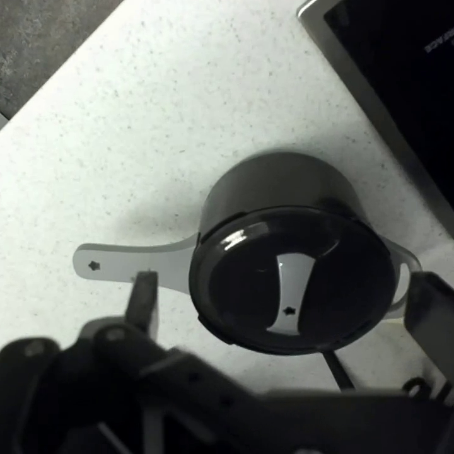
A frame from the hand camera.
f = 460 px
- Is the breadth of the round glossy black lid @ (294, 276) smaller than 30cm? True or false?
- True
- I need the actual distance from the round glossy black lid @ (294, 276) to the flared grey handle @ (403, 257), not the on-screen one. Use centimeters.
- Approximately 6.6cm
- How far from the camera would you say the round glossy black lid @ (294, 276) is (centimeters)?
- Approximately 23.9cm
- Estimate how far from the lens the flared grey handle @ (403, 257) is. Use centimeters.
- Approximately 25.4cm
